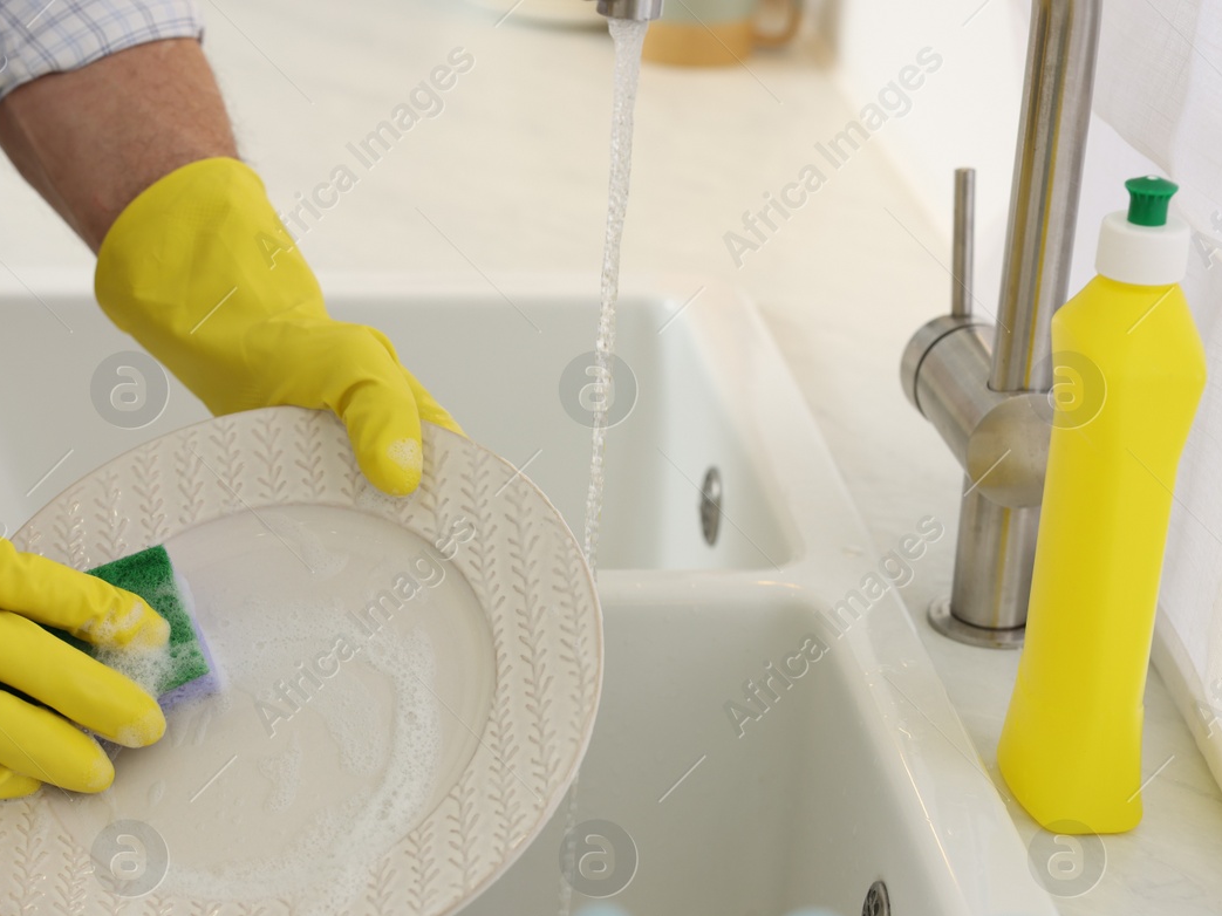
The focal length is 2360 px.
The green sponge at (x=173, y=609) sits 37 inches from the camera.
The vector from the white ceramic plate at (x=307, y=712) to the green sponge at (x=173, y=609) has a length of 3 inches.
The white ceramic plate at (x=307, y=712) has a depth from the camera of 38 inches.
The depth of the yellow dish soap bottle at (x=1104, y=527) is 34 inches.
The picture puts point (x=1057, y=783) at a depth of 36 inches.
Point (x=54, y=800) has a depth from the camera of 37 inches.
